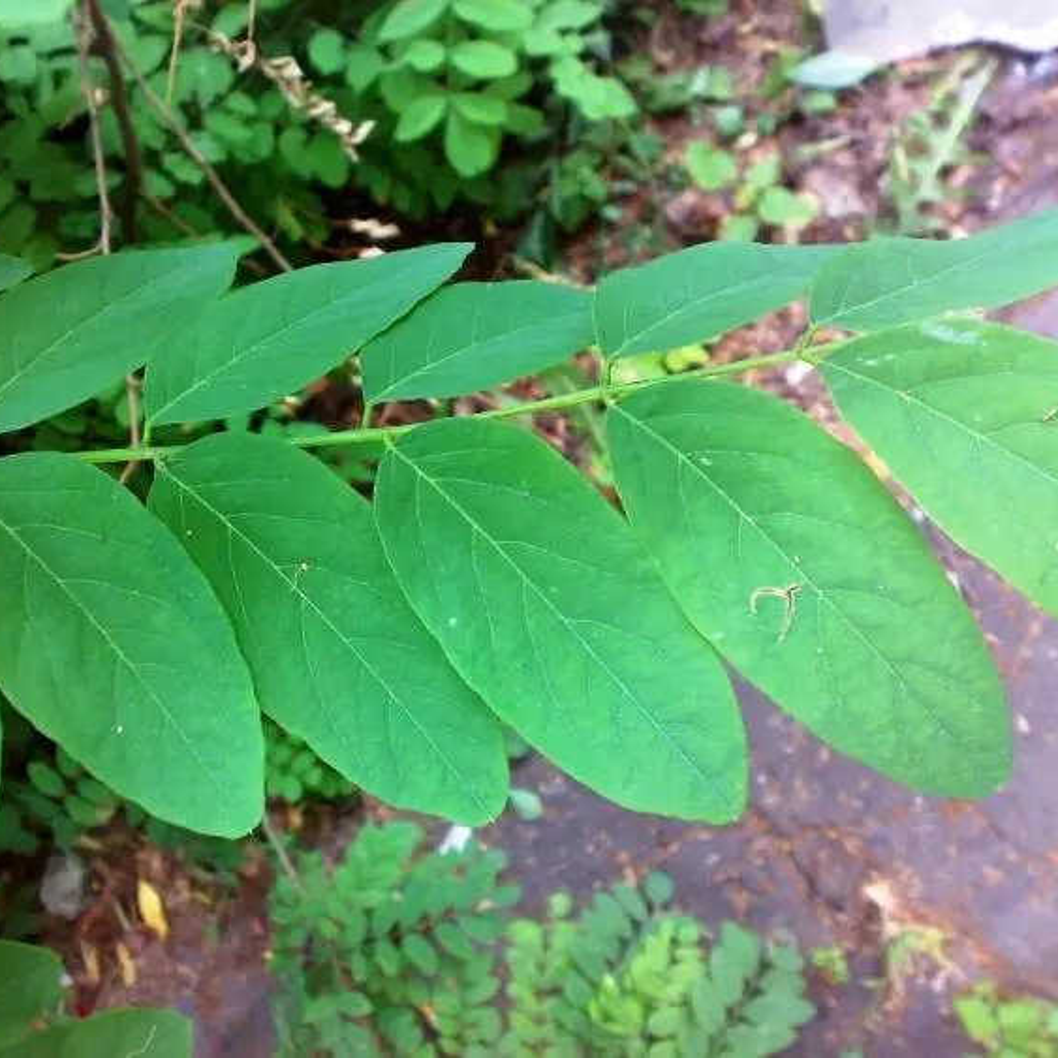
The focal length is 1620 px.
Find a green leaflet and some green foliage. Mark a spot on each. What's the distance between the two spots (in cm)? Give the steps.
Green leaflet: at (810, 581), depth ≈ 14.5 cm
Green foliage: at (553, 611), depth ≈ 14.8 cm
Difference across the image ≈ 2.3 cm
Depth difference = 14.8 - 14.5 = 0.3 cm
Distance = sqrt(difference across the image^2 + depth difference^2) = sqrt(2.3^2 + 0.3^2) = 2.3 cm
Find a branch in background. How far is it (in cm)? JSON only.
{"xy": [198, 156], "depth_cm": 29.6}
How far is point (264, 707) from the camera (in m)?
0.153
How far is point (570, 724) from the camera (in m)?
0.146
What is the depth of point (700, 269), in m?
0.161
